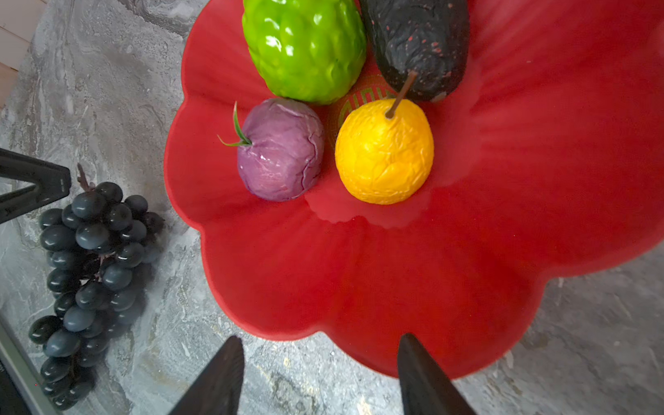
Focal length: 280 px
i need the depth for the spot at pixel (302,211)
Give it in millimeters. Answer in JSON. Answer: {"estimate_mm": 187}
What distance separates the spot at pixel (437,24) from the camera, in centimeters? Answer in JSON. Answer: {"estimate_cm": 12.5}
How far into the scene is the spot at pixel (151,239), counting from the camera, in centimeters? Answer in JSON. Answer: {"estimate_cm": 24.0}
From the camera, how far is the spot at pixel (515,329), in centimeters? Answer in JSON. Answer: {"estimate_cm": 10.2}
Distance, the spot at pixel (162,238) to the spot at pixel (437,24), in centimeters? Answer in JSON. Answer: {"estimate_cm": 24.9}
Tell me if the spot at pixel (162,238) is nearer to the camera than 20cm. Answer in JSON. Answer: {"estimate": false}
